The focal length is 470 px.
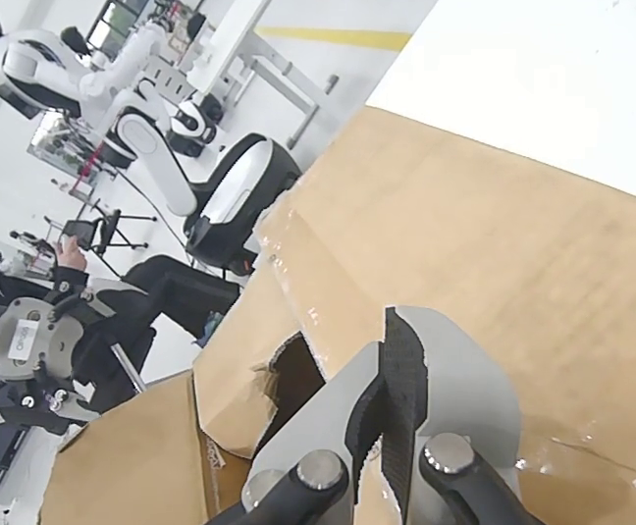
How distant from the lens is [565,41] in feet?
1.494

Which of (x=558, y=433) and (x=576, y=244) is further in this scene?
(x=576, y=244)

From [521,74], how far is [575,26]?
6.4cm

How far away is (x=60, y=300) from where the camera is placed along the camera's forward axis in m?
0.458

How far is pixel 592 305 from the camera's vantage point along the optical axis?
0.403ft

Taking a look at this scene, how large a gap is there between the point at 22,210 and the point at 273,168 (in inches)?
241.65

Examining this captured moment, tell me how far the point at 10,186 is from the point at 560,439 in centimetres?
813.6

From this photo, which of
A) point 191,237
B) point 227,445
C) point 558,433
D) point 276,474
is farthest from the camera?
point 191,237

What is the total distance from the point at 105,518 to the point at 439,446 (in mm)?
263

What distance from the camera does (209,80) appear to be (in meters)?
2.083

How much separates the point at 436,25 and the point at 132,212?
4746mm

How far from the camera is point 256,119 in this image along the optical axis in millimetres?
3792

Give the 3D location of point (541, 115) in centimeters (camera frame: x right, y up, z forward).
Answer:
(20.2, 13.7, 43.5)

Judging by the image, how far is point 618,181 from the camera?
32.9 cm

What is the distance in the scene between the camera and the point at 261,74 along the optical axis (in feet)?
8.788

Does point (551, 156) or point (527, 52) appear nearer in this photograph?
point (551, 156)

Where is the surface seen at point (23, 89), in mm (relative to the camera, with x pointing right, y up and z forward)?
(-1078, 619, 1971)

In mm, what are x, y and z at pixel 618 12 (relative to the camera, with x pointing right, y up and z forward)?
(263, 225, 412)

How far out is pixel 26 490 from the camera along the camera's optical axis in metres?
4.413

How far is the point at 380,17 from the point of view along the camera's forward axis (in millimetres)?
2783

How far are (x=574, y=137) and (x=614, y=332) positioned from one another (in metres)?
0.328

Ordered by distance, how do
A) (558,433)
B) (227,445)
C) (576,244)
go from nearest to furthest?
(558,433), (576,244), (227,445)

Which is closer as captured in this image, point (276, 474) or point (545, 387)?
point (276, 474)
